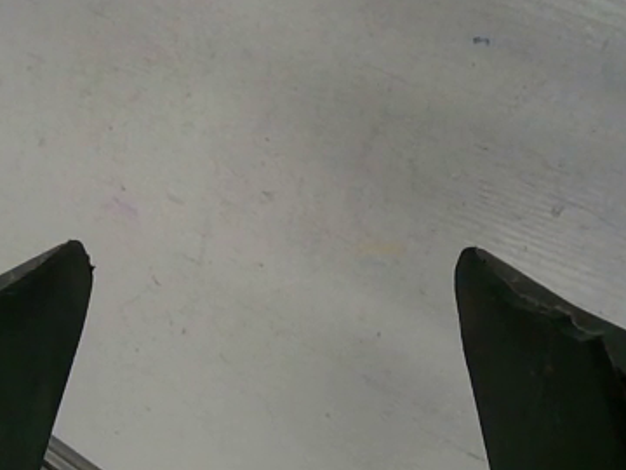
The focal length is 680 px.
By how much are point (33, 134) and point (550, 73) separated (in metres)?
0.303

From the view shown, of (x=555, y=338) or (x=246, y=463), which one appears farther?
(x=246, y=463)

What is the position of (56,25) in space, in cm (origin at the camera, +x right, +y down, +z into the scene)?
(-14.8, -12.1, 38.1)

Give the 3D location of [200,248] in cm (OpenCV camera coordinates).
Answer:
(-6.2, 0.7, 37.8)

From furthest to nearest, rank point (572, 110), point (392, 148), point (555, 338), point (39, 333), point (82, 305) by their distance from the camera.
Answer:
1. point (392, 148)
2. point (572, 110)
3. point (82, 305)
4. point (39, 333)
5. point (555, 338)

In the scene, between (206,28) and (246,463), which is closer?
(206,28)

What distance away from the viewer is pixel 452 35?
0.286m

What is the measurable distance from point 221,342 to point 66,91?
171 mm

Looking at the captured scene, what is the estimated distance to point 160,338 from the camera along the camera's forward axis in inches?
16.16

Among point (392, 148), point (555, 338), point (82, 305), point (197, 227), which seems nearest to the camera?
point (555, 338)

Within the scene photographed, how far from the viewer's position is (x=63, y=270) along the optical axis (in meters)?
0.133

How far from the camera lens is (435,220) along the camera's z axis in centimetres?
31.3

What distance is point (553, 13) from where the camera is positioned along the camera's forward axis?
26.7 cm

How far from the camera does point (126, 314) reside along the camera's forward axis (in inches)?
16.45

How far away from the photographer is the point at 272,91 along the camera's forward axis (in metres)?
0.332

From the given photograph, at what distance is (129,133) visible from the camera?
379mm

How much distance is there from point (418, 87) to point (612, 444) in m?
0.239

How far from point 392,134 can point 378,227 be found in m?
0.045

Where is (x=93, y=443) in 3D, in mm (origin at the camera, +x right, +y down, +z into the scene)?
(-148, 139, 465)

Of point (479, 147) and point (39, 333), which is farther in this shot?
point (479, 147)

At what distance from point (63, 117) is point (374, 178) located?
0.650 feet

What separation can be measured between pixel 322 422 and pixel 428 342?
0.267 ft

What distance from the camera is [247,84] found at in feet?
1.104
